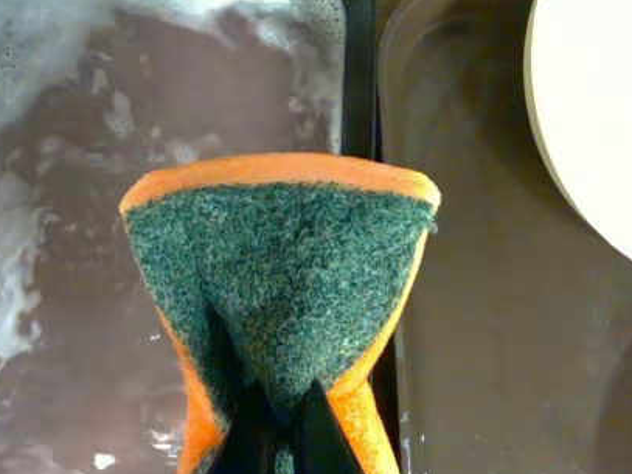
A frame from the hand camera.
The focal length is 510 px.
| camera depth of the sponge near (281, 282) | 9 cm |
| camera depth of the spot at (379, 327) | 10 cm |
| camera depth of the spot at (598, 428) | 22 cm |
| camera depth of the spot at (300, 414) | 8 cm |
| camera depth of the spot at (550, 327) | 22 cm |
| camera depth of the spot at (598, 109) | 22 cm |
